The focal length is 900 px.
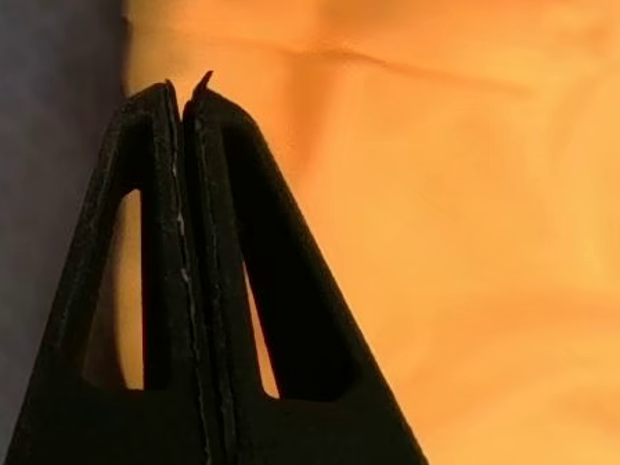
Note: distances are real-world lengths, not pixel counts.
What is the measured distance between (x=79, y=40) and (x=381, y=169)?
0.067 meters

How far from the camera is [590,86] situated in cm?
21.6

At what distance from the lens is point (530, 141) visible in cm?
20.9

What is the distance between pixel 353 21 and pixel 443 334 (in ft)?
0.238

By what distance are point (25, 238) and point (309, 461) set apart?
11.0 cm

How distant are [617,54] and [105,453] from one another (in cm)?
17.2

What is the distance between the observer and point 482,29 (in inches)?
7.61

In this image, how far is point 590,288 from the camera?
22.6 centimetres

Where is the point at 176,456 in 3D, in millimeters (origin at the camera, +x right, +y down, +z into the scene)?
(-12, 19, 80)

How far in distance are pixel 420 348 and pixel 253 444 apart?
131mm

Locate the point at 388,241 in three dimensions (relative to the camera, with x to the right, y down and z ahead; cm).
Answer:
(1.5, 0.1, 19.8)

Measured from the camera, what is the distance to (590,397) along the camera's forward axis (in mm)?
234

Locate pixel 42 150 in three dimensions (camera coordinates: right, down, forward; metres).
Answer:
(-0.053, -0.016, 0.173)

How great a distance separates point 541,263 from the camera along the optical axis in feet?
0.714

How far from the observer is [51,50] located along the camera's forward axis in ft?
0.559

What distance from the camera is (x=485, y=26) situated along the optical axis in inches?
7.61

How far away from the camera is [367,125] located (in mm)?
188

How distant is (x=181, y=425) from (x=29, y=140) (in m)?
0.105
